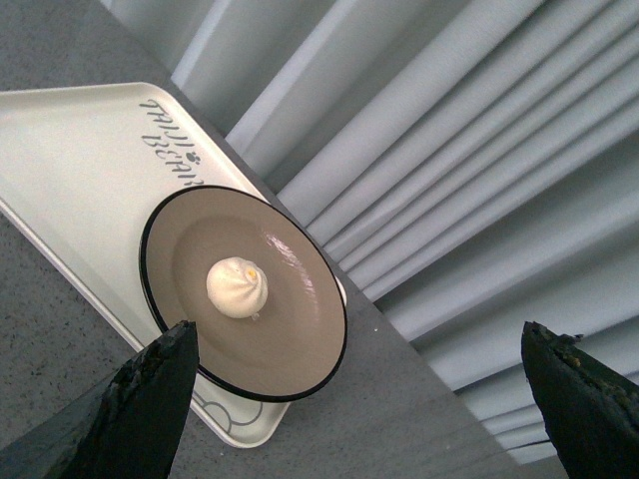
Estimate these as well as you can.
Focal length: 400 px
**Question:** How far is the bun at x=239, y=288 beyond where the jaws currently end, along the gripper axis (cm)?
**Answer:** About 18.8 cm

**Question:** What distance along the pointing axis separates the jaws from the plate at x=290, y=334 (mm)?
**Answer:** About 204 mm

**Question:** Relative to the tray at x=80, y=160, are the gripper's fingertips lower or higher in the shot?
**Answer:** Lower

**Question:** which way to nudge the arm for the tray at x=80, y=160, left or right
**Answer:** Left

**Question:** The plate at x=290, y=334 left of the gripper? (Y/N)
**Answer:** Y

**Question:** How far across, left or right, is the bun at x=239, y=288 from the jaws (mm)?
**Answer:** Left by 75 mm

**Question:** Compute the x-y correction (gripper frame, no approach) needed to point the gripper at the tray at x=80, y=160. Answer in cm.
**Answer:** Left by 23.1 cm / down by 4.6 cm

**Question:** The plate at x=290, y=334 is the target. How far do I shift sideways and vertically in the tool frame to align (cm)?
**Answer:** Left by 3.7 cm / down by 19.0 cm

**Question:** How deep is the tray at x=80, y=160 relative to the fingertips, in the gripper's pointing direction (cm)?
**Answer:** About 27.9 cm

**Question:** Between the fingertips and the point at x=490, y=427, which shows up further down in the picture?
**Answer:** The point at x=490, y=427

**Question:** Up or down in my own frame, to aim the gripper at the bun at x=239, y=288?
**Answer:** Down

